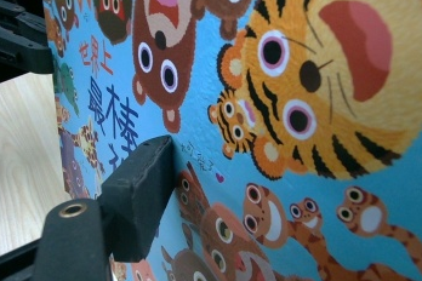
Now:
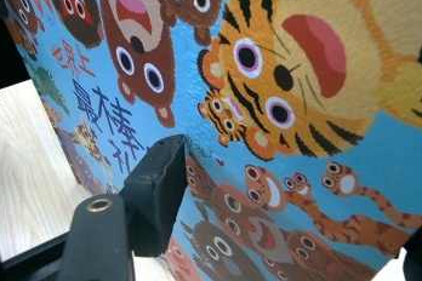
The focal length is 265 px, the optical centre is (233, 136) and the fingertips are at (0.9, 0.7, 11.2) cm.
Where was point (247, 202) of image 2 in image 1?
[241, 231]
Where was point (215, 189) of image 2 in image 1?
[207, 211]
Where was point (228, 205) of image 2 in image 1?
[218, 232]
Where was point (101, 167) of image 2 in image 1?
[94, 175]
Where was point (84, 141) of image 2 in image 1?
[84, 144]
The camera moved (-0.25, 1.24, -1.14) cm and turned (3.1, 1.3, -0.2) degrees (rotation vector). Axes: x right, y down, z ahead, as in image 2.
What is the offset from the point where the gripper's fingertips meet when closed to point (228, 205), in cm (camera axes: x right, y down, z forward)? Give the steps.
In image 1: (218, 232)
Lens distortion: small
Corrected for the turn = (218, 232) rotated by (-3.1, -1.3, 0.2) degrees = (211, 249)
Disparity in y = 249 − 205 = 44 px
Pixels from centre = 249 − 136 = 113 px
Depth = (focal length × move down − pixels from centre × move ahead) ÷ disparity = (265 × 1.24 − 113 × (-1.14)) ÷ 44 = (328.6 − (-128.82)) ÷ 44 = 457.42 ÷ 44 = 10.4 cm
Right of the camera = (x − centre x) × depth ÷ focal length = (228 − 233) × 10.4 ÷ 265 = -0.2 cm
Down from the camera = (y − centre y) × depth ÷ focal length = (205 − 136) × 10.4 ÷ 265 = 2.7 cm
Offset = (right, down, depth) − fingertips = (-0.2, 2.7, 10.4) − (0.9, 0.7, 11.2) = (-1.1, 2.0, -0.8) cm
Would the fingertips close on that exact spot? maybe
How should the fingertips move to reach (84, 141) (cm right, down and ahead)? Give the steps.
In image 1: (84, 144)
Lens distortion: small
Corrected for the turn = (84, 144) rotated by (-3.1, -1.3, 0.2) degrees = (75, 158)
Disparity in y = 158 − 141 = 17 px
Pixels from centre = 158 − 136 = 22 px
Depth = (focal length × move down − pixels from centre × move ahead) ÷ disparity = (265 × 1.24 − 22 × (-1.14)) ÷ 17 = (328.6 − (-25.08)) ÷ 17 = 353.68 ÷ 17 = 20.8 cm
Right of the camera = (x − centre x) × depth ÷ focal length = (84 − 233) × 20.8 ÷ 265 = -11.7 cm
Down from the camera = (y − centre y) × depth ÷ focal length = (141 − 136) × 20.8 ÷ 265 = 0.4 cm
Offset = (right, down, depth) − fingertips = (-11.7, 0.4, 20.8) − (0.9, 0.7, 11.2) = (-12.6, -0.3, 9.6) cm
Would the fingertips close on that exact spot? no
